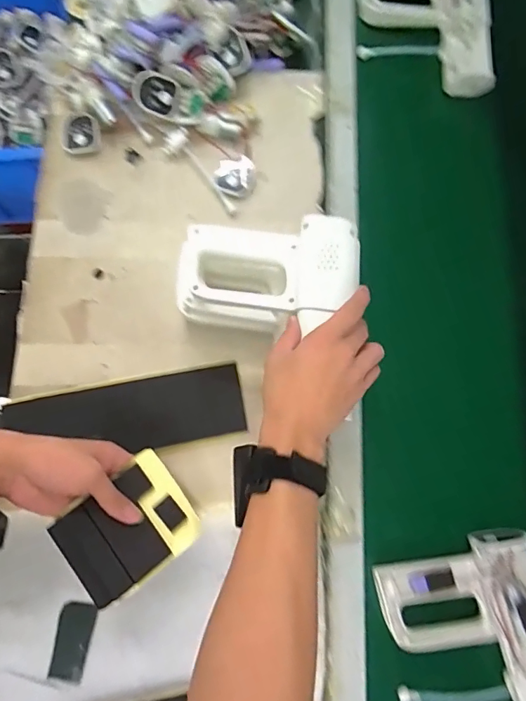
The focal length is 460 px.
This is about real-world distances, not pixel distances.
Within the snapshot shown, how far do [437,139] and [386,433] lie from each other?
45.0 cm

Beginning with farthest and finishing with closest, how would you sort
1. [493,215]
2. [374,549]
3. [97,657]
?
[374,549], [493,215], [97,657]

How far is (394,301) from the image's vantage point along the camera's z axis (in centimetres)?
70.6

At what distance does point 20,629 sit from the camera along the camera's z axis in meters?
0.535

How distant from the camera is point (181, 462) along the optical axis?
575mm

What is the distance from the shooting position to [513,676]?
52.0 cm

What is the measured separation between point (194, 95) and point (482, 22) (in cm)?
43.0

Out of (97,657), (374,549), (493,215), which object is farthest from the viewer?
(374,549)

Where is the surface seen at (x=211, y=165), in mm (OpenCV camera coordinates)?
(-73, -265, 647)

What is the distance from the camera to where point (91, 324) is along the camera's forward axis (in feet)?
1.954

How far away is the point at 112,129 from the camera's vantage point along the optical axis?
637mm

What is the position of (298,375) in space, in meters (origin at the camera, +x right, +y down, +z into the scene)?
(0.030, 0.021, 0.388)

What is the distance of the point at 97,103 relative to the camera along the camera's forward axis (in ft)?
2.015

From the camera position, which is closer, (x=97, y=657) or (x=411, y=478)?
(x=97, y=657)

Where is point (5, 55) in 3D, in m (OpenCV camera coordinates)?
(-0.437, -0.500, 0.757)

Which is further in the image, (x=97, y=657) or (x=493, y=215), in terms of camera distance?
(x=493, y=215)

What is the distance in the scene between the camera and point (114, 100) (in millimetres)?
612

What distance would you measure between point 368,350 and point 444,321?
0.333m

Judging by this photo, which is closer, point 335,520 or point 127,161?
point 335,520

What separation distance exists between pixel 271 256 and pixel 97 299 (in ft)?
0.857

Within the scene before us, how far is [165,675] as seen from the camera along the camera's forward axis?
52.2 cm

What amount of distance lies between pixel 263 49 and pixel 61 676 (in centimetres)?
84.8

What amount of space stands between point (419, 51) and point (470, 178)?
0.215 meters
